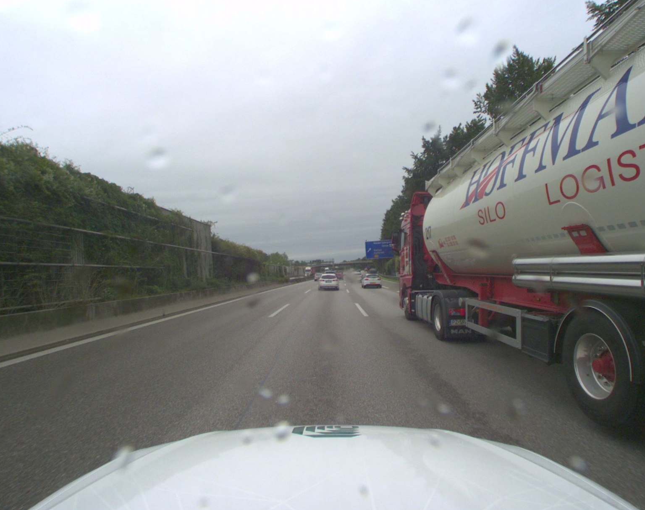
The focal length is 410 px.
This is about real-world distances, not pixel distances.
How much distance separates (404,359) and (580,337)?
3.42 meters

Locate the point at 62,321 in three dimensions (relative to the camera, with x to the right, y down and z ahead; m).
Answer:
(-6.27, 1.58, 9.73)

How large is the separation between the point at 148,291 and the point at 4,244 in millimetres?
6784

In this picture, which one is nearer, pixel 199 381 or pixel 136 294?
pixel 199 381

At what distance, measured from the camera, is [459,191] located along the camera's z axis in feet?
24.9

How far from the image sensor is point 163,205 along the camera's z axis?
18.6 metres

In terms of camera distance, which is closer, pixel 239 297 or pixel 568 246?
pixel 568 246

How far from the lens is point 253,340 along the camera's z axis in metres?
9.24

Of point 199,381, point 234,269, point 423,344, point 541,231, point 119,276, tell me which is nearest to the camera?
point 541,231

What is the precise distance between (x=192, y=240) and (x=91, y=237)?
32.2 ft

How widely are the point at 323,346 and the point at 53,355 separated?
5.18 m

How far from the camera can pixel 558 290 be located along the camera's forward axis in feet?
14.7

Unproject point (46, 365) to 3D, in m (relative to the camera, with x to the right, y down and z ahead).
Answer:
(-4.77, 1.89, 6.94)

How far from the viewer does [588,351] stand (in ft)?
12.6

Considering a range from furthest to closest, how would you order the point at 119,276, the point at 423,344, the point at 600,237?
1. the point at 119,276
2. the point at 423,344
3. the point at 600,237

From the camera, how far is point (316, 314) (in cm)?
1501

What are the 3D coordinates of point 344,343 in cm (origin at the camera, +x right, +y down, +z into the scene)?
(46, 189, 866)

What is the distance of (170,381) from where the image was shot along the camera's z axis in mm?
5794

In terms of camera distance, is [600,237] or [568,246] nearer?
[600,237]

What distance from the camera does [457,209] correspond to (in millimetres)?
7571

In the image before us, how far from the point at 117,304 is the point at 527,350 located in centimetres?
1151

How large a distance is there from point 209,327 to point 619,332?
10.1 meters

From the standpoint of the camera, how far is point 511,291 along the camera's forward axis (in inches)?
255
